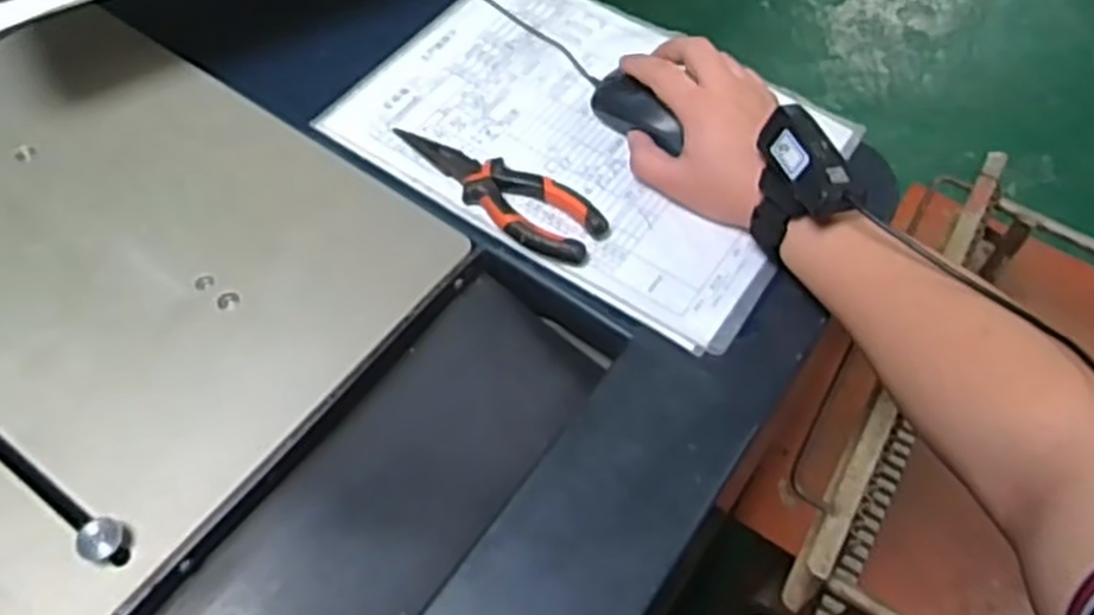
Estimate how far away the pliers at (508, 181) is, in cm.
55.4
